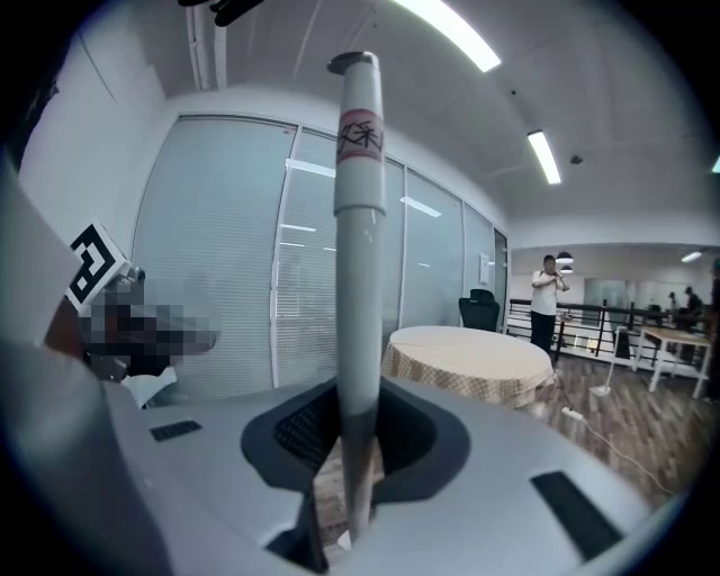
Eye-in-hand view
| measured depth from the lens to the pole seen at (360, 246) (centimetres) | 7.7 |
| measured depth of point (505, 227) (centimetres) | 289.0 |
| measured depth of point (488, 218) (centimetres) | 245.3 |
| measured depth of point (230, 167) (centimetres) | 87.9 |
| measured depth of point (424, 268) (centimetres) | 171.5 |
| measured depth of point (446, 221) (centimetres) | 188.1 |
